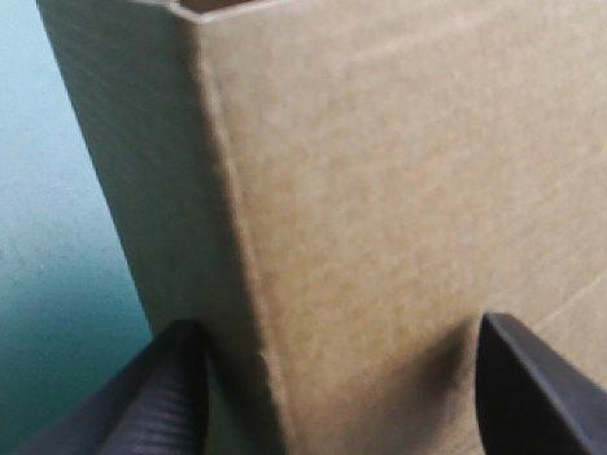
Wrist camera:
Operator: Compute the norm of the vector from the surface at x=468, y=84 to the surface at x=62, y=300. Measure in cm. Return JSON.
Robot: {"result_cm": 34.6}
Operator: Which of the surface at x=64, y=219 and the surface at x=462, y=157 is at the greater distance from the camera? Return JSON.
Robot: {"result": "surface at x=64, y=219"}
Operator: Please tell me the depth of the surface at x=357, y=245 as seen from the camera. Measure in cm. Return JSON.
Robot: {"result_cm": 9.9}
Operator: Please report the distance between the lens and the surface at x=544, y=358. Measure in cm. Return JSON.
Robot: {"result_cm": 9.7}
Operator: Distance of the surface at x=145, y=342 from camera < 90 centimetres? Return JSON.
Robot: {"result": true}
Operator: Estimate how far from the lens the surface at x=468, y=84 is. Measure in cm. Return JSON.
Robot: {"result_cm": 10.4}
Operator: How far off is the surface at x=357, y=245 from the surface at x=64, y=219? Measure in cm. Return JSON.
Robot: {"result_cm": 35.8}
